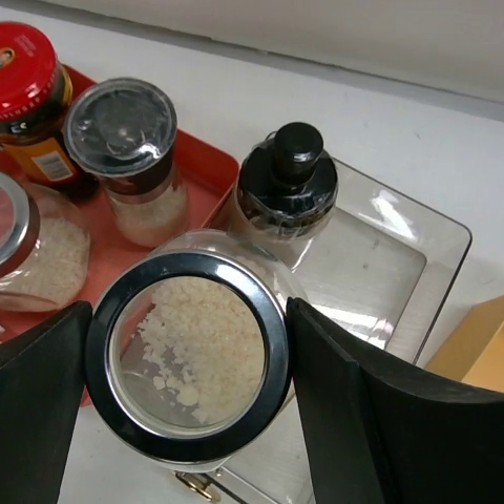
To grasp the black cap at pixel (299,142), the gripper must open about 2.3 cm.
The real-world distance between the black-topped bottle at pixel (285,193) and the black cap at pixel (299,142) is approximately 3.3 cm.
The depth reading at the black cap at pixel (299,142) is 20.4 cm.
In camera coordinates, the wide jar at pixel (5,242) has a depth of 23.6 cm.
